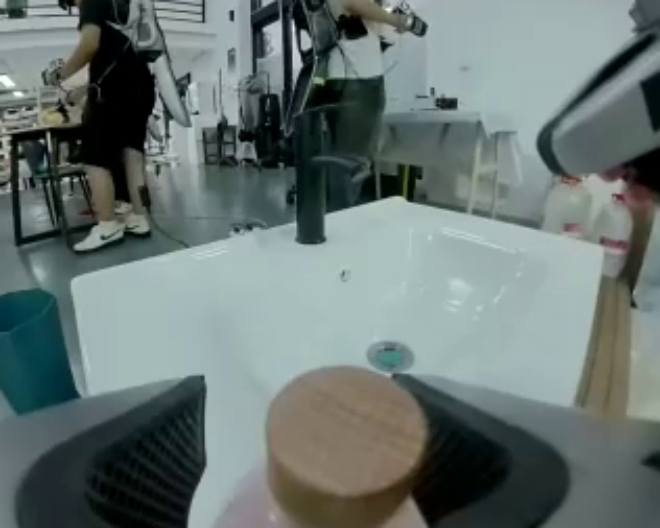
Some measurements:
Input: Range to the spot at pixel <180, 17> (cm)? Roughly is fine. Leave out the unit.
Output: 469
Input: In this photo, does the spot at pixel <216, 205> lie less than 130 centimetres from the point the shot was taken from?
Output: No
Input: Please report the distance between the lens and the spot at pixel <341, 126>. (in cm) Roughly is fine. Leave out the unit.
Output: 159
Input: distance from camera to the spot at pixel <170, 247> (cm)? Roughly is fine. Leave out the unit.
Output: 174
